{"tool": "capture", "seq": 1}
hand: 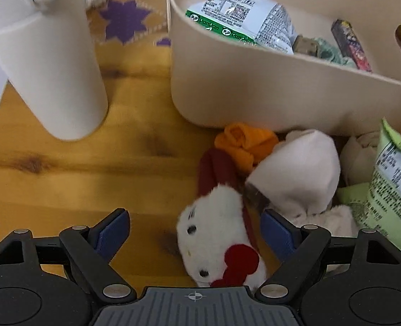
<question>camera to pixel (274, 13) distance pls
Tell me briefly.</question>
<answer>Roughly 233mm.</answer>
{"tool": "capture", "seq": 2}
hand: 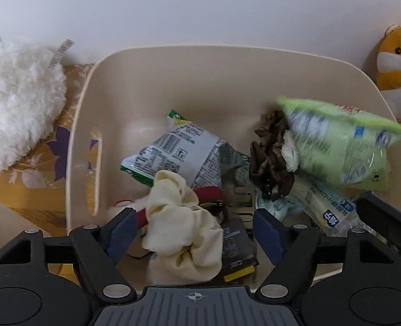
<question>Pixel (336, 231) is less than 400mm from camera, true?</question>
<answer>yes</answer>
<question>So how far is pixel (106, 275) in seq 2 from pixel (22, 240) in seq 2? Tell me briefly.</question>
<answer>42mm or so.</answer>
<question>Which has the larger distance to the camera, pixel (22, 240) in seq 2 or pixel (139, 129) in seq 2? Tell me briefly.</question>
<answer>The farther one is pixel (139, 129) in seq 2.</answer>
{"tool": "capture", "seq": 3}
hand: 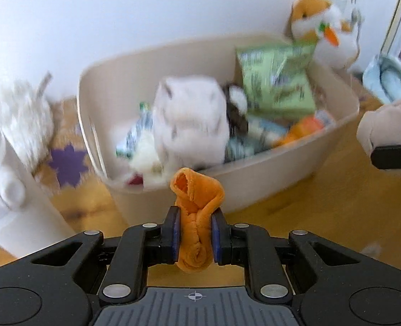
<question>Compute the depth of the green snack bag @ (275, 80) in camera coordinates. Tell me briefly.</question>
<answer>Estimated at 332mm.</answer>
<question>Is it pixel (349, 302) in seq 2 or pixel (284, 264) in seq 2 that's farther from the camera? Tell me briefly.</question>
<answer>Pixel (284, 264) in seq 2 is the more distant one.</answer>
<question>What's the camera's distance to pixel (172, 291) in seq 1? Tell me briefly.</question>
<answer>64mm from the camera.</answer>
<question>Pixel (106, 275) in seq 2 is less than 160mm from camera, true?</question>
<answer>yes</answer>
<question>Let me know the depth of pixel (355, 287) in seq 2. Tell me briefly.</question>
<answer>Depth: 59mm.</answer>
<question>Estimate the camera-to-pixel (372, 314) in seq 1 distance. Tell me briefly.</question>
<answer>The depth is 47mm.</answer>
